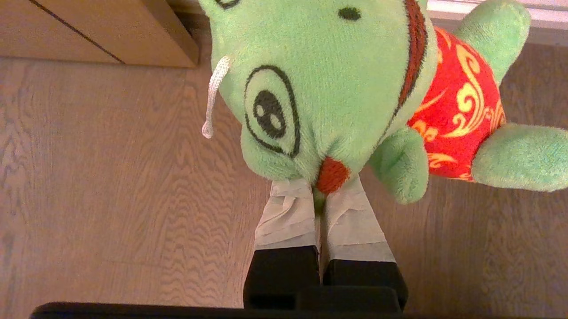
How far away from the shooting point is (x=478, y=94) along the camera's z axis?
127 mm

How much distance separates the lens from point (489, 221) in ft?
1.900

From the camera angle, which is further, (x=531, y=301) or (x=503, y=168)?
(x=531, y=301)

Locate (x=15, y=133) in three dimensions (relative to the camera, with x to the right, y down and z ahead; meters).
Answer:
(-0.576, -0.065, 0.609)

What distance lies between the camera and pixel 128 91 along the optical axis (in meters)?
0.605

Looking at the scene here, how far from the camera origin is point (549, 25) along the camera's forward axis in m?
0.549

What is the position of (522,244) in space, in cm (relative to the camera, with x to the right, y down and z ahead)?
(47.9, 16.3, 57.6)

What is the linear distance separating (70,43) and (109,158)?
0.224m

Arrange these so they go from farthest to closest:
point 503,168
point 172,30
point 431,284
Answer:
point 431,284, point 172,30, point 503,168

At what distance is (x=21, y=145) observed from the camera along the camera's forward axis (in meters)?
0.608

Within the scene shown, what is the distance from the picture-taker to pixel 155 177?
0.597 metres

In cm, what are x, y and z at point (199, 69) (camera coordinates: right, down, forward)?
(-18.0, -19.8, 60.3)

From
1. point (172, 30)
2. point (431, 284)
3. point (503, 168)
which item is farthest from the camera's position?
point (431, 284)

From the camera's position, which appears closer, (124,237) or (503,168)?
(503,168)

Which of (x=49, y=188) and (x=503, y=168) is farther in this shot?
(x=49, y=188)

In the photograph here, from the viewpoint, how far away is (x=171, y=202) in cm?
59.5

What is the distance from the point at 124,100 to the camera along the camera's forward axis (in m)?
0.604

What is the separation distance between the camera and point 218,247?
59.0cm

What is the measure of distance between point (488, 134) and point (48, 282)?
79.9 cm

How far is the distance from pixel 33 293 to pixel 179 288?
31.3cm

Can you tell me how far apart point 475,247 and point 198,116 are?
62.5 cm

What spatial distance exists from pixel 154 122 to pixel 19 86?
0.307m

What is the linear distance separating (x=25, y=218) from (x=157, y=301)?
0.333 metres
